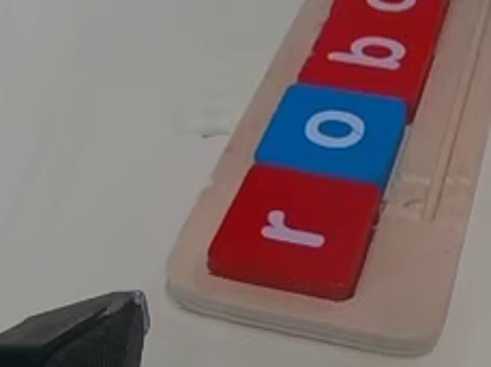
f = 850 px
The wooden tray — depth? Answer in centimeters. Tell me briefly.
Estimated at 18.5 centimeters.
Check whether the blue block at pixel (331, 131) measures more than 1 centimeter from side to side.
yes
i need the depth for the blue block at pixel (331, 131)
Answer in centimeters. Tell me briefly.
21.2 centimeters from the camera.
